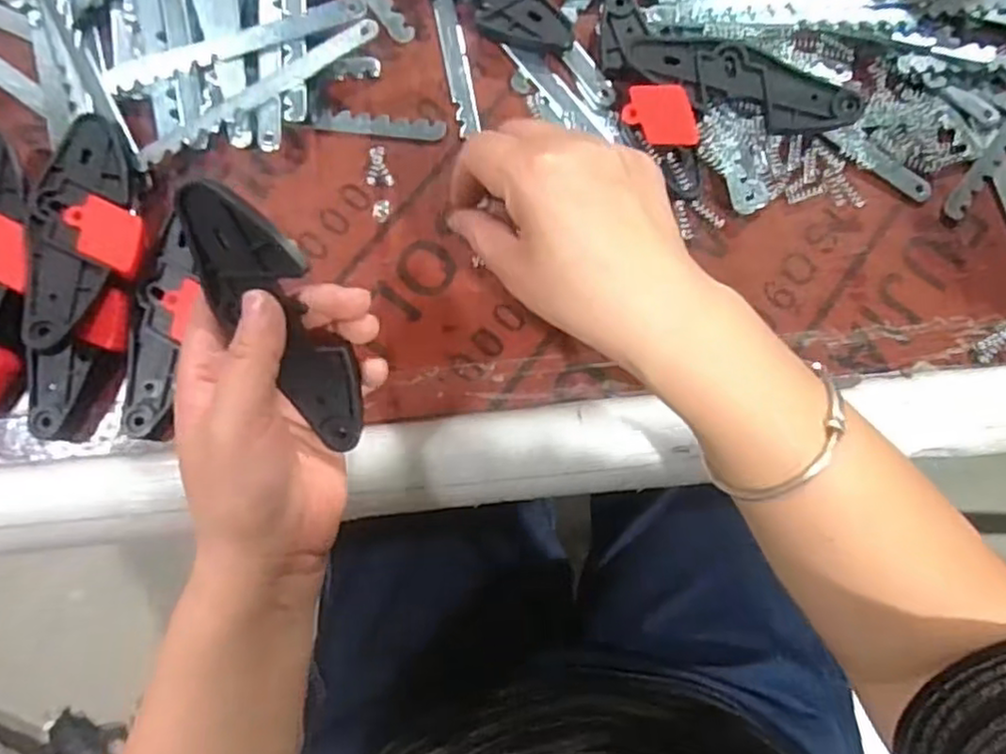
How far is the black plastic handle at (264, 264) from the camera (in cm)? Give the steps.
Edges: (200, 179), (350, 451)
Physical size ≈ 13.1 cm
Size in pixels = √((350 - 200)² + (451 - 179)²) = 311 px
Focal length ≈ 690 px
Distance = focal length · physical size / size in pixels = 690 · 13.1 / 311 = 29.1 cm
